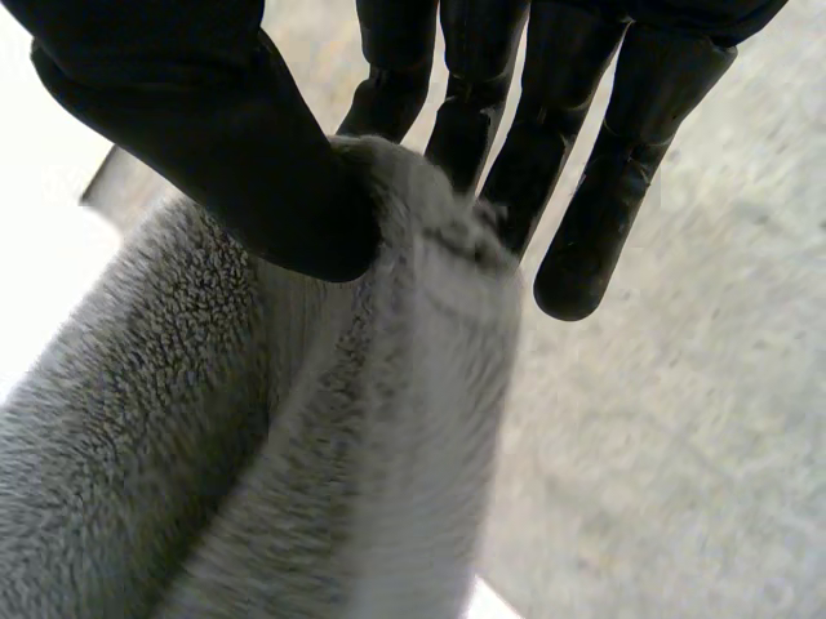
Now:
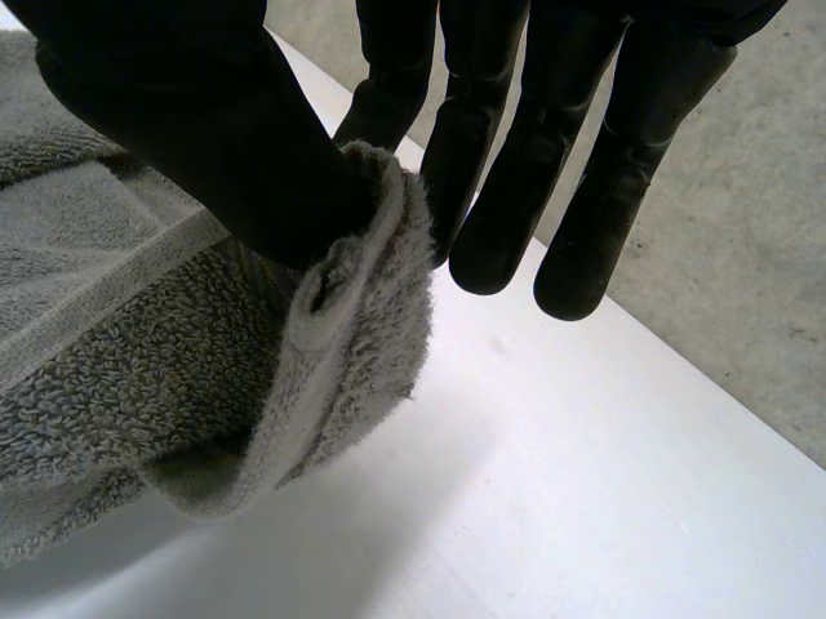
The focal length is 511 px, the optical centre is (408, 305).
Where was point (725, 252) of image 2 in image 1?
[520, 482]
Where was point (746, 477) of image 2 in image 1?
out of view
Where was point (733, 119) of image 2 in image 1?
[518, 363]
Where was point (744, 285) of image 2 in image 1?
[537, 516]
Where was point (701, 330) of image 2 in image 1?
[503, 560]
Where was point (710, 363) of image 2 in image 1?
[513, 594]
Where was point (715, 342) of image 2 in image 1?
[516, 573]
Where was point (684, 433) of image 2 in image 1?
out of view
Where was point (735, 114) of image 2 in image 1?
[519, 358]
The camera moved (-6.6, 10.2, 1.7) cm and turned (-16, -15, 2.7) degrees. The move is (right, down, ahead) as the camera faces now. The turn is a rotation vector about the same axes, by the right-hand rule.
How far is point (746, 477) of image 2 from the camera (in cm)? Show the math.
Match in image 1: out of view, so can't triangulate
Depth ≈ 49.8 cm
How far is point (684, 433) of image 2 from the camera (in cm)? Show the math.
Match in image 1: out of view, so can't triangulate
Depth ≈ 51.8 cm
